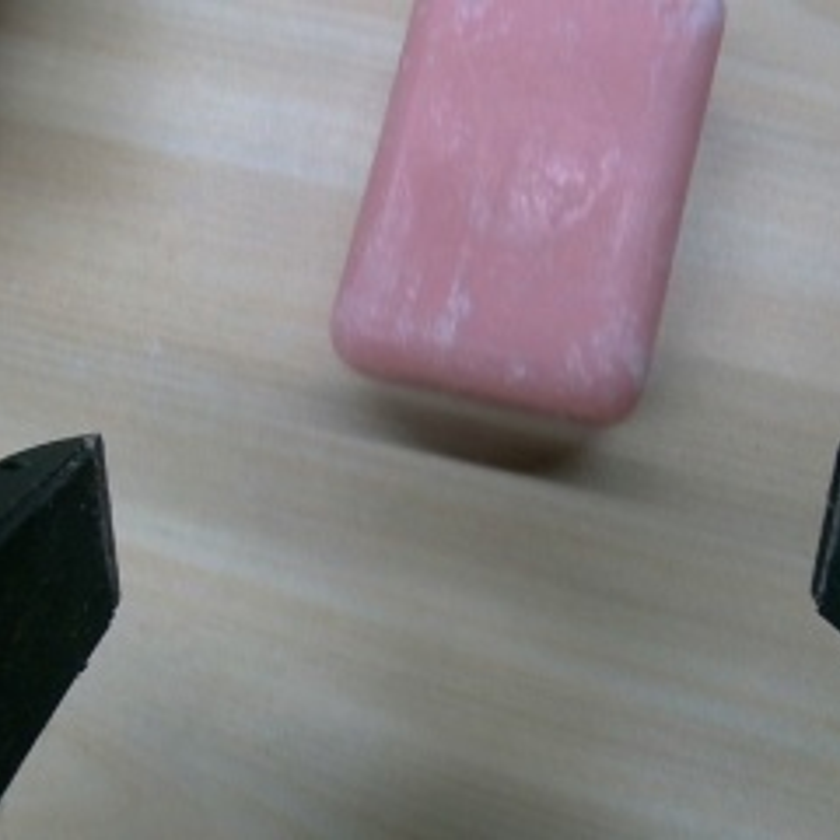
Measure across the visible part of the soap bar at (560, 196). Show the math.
Real size ≈ 5.1 cm
Opposite edges: (375, 150), (678, 226)
Size in the image = √((678 − 375)² + (226 − 150)²) = 312 px
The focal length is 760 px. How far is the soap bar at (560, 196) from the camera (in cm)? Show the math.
Distance from the camera = focal length × real size ÷ size in the image = 760 × 5.1 ÷ 312 = 12.4 cm
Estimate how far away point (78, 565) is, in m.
0.084
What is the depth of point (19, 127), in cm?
16.8
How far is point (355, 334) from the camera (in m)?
0.125
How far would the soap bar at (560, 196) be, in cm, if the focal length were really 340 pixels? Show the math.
Distance from the camera = focal length × real size ÷ size in the image = 340 × 5.1 ÷ 312 = 5.6 cm
